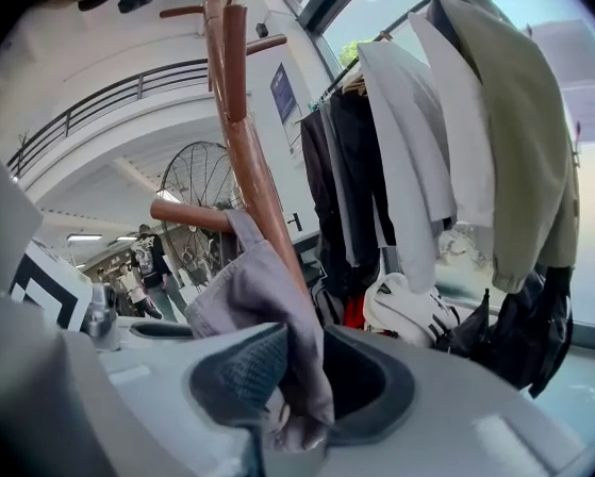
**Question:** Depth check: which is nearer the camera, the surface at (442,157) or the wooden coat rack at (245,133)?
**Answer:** wooden coat rack at (245,133)

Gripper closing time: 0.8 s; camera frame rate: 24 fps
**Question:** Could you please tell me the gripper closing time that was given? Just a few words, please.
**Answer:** 0.8 s

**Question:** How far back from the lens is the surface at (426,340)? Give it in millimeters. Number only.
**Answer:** 463

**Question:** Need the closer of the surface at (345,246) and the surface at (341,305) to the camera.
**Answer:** surface at (345,246)

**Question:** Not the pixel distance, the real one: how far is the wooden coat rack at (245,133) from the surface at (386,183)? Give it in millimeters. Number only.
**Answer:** 393

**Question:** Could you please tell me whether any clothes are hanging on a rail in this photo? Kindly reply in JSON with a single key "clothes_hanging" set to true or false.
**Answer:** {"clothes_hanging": true}

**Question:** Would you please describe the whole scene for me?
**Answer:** A grey gripper with dark pads is in the foreground, with a greyish-purple piece of fabric that hangs from a peg on a brown stand between its jaws. To the right, several garments in white, dark and olive green hang on a rail near large windows, with bags and a white helmet-like item below. In the background are a curved balcony with a dark railing, a large spoked wheel-like object and what looks like a person in dark clothing.

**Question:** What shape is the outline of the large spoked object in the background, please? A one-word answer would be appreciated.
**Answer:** Round

